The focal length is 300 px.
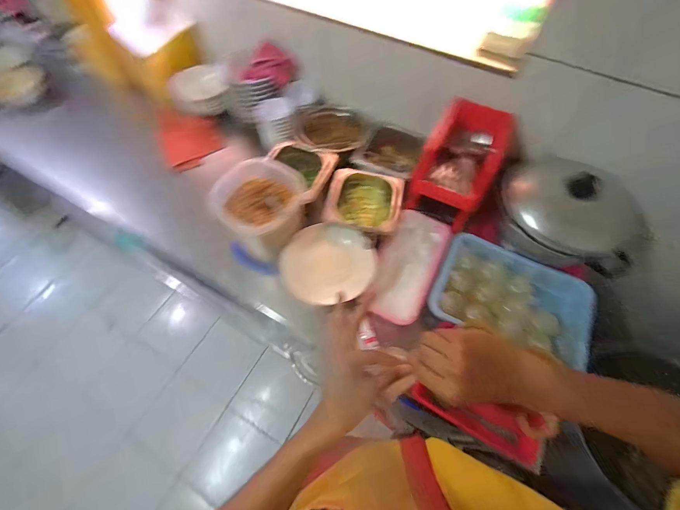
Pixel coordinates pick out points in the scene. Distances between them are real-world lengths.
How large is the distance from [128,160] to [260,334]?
945 mm

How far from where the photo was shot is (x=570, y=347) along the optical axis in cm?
59.3

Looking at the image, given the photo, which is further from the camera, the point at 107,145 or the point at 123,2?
the point at 107,145

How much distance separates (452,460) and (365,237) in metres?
0.413

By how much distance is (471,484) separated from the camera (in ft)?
1.160

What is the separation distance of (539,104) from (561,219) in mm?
235

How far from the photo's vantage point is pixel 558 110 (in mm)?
565

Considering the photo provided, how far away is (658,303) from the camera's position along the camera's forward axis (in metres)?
0.531

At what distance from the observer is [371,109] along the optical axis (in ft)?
2.690

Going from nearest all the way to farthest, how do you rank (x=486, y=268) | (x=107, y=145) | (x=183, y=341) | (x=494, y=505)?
(x=494, y=505), (x=486, y=268), (x=107, y=145), (x=183, y=341)

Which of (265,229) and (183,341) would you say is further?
(183,341)

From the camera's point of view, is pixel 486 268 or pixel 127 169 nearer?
pixel 486 268

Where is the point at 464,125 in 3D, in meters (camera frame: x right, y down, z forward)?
(0.297, -0.311, 0.725)

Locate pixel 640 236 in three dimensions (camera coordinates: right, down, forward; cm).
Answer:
(50.3, -3.2, 50.8)

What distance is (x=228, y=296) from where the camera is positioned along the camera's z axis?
1.437 meters

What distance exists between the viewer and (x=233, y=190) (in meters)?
0.630

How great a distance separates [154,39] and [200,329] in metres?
1.323

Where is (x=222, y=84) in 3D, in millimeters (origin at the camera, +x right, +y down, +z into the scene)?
(-356, -518, 915)

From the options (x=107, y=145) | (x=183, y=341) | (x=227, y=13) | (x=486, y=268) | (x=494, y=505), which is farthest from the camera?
(x=183, y=341)

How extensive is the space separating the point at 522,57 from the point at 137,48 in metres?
1.008

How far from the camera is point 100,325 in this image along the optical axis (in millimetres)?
2011

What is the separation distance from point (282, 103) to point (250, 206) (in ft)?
1.242

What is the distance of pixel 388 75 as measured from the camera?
29.57 inches
